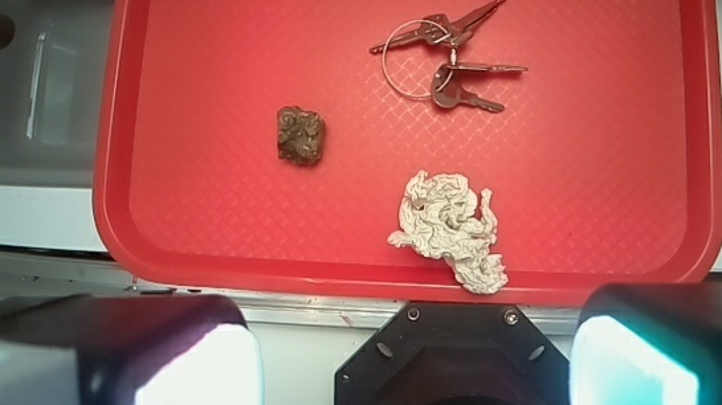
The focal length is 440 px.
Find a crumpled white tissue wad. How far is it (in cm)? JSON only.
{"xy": [451, 228], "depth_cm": 26.0}
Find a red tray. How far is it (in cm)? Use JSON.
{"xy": [194, 241], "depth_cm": 29.4}
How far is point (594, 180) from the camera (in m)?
0.290
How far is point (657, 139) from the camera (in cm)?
29.2
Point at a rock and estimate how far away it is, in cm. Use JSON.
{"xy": [301, 136], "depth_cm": 28.6}
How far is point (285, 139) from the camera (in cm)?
28.5
